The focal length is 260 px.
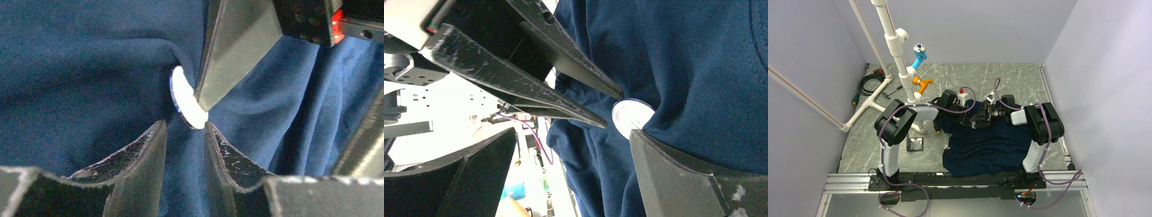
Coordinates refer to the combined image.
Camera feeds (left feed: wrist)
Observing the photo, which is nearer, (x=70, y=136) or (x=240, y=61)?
(x=70, y=136)

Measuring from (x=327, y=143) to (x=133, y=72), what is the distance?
182mm

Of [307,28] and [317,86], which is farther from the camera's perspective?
[317,86]

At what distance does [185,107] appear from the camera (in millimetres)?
155

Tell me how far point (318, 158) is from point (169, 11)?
0.579ft

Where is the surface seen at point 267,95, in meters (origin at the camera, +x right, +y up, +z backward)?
(0.057, 0.010, -0.191)

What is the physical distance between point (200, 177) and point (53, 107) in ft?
0.35

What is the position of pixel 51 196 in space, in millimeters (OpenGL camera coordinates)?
(-21, -13, -39)

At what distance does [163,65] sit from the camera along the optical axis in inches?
6.12

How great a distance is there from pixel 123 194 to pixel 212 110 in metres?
0.12

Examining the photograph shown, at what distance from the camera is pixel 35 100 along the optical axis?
117 millimetres

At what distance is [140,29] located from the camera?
14.4cm

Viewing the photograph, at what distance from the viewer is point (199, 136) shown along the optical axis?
0.18 meters

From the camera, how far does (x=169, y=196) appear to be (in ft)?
0.55

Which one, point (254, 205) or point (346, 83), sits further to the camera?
point (346, 83)

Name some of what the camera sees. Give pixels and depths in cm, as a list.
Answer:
- brooch [186, 99]: 15.7 cm

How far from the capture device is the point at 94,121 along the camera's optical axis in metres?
0.13

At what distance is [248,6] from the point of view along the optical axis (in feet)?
0.48
